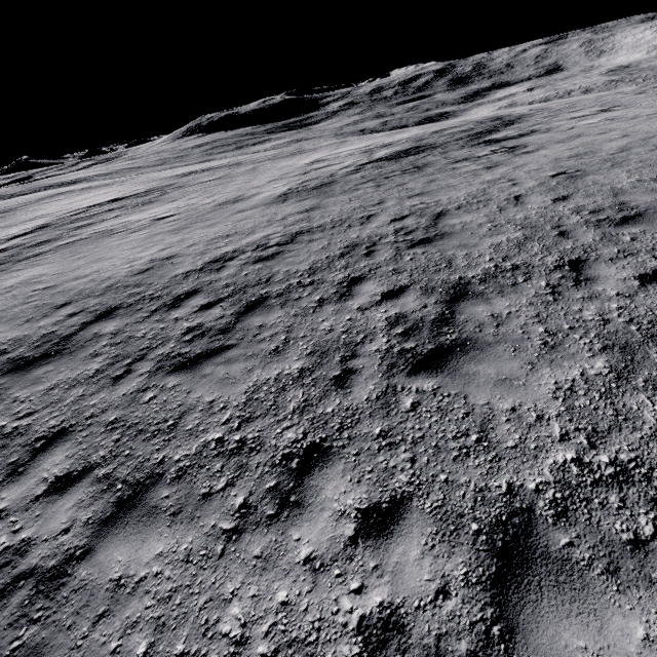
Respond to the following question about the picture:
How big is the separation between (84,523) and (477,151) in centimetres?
1847

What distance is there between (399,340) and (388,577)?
10.5ft

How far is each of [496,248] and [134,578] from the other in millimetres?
7847

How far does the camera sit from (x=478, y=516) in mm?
3098

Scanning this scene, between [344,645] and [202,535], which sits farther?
[202,535]

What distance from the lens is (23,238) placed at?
64.4 ft

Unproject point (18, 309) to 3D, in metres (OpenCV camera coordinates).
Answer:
(-9.10, -0.56, 9.66)

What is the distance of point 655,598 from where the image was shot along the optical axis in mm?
2451

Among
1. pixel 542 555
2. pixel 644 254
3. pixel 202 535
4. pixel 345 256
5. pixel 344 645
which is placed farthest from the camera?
pixel 345 256

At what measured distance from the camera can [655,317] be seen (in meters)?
4.63

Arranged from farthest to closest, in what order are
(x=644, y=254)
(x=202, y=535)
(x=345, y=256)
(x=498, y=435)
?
(x=345, y=256) → (x=644, y=254) → (x=498, y=435) → (x=202, y=535)

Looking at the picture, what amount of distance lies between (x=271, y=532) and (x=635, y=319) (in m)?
5.57

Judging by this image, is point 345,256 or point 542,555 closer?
point 542,555

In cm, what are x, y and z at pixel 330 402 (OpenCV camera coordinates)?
(2, 103, 454)

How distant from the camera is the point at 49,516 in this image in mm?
3975

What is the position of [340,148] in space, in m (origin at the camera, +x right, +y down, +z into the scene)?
(0.98, -14.97, 27.30)

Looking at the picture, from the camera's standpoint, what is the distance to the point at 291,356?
5.48 meters

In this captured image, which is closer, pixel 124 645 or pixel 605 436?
pixel 124 645

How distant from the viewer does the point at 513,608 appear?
2559 mm

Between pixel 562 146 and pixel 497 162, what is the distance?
280 cm

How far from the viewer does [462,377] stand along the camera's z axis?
14.6 ft

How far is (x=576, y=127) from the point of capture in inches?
617

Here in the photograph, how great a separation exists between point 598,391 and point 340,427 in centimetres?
311
